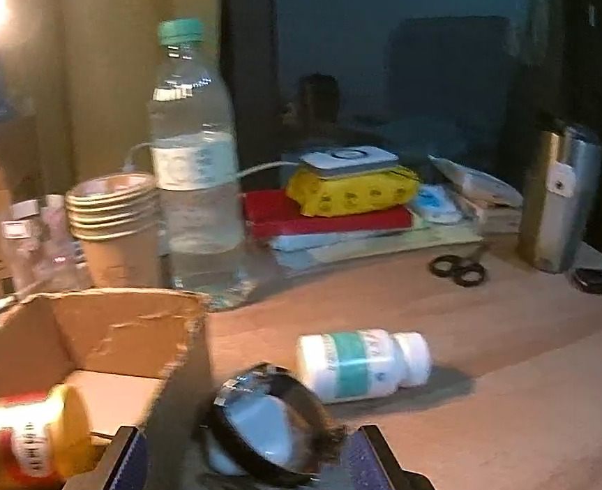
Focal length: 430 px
(1) Camera distance of the box at (114, 339)? Use centimetres. Digits only.
Solution: 25.8
(2) how far away is the point at (66, 314) from the camera in this shot
Use centimetres. Digits only.
Solution: 25.5
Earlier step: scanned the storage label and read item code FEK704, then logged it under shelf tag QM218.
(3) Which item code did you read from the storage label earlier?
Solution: The item code I read was FEK704.
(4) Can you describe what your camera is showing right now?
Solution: I see a cluttered wooden desk with an open cardboard box, a white bottle lying on its side, a large clear plastic bottle, stacked paper cups, scissors, a metallic container and a pile of items including a yellow packet.
(5) Is the can at (23, 439) located more distant from the camera compared to the white pill bottle at (361, 364)?
Solution: no
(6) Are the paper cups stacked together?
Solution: Yes, the paper cups are stacked together.
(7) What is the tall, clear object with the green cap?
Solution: It is a large plastic bottle.
